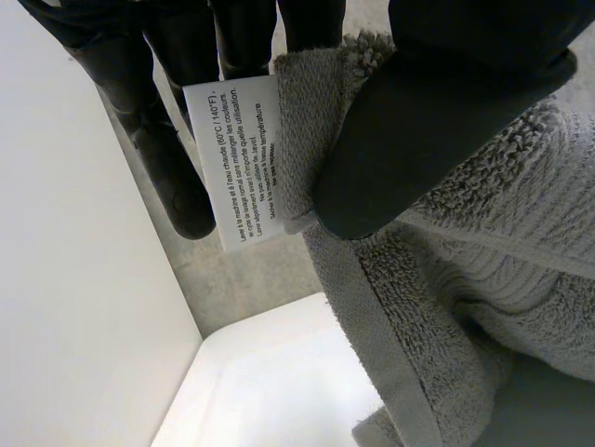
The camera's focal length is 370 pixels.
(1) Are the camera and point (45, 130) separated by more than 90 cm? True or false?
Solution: False
